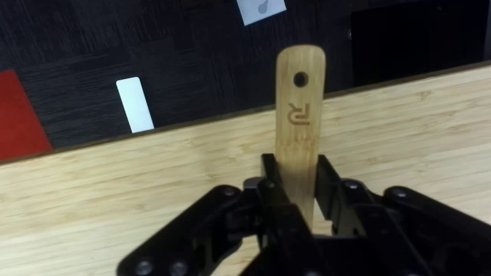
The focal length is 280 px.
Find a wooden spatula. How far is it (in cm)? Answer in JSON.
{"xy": [300, 62], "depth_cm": 13.8}
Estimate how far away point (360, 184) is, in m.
0.130
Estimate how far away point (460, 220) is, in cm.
10.2
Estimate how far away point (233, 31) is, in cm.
93.7
